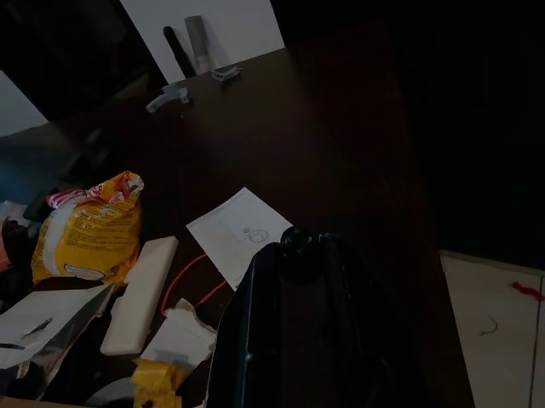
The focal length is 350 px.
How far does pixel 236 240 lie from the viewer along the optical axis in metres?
0.23

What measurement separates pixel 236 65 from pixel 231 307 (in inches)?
20.84

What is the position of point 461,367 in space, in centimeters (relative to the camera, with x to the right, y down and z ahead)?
(7.2, 6.4, 13.2)

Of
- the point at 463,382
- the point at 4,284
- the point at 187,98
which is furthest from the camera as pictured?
the point at 187,98

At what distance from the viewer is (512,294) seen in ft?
2.80

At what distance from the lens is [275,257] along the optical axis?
0.10m

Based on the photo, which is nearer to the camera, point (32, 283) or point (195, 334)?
point (195, 334)

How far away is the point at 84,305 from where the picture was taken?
0.22m

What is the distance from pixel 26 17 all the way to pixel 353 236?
1.08 metres

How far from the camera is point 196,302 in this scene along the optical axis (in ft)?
0.67

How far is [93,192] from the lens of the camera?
244 mm

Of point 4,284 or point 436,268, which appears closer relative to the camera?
point 436,268

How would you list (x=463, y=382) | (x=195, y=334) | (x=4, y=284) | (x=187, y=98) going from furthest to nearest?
1. (x=187, y=98)
2. (x=4, y=284)
3. (x=195, y=334)
4. (x=463, y=382)

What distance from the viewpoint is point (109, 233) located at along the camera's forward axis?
23.7cm

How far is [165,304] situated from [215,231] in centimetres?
5.8

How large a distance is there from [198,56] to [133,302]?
583 mm

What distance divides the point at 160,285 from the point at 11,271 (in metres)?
0.14

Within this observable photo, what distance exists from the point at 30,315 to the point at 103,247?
0.204 feet

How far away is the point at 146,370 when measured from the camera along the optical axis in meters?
0.16

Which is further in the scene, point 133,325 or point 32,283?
point 32,283

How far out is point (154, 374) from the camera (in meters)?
0.16

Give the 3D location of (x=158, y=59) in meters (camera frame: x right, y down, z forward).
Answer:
(-0.245, -0.300, 0.736)

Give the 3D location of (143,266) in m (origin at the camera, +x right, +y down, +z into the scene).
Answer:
(-0.090, 0.046, 0.237)
